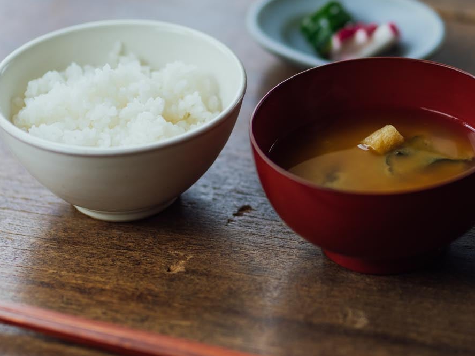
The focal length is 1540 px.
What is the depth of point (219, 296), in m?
0.711
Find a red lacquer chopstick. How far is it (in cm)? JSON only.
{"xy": [146, 344], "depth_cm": 67.6}
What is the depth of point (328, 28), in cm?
88.5
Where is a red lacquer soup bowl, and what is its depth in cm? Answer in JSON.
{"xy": [381, 214], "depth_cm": 67.6}
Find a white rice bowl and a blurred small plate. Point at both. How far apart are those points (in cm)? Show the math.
White rice bowl: pixel (116, 102), depth: about 75.9 cm
Blurred small plate: pixel (359, 4), depth: about 92.1 cm
Difference in the image plane: about 13.5 cm
Depth difference = 92.1 - 75.9 = 16.2 cm
Straight-line distance = sqrt(difference in the image plane^2 + depth difference^2) = sqrt(13.5^2 + 16.2^2) = 21.1 cm
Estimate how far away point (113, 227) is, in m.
0.755
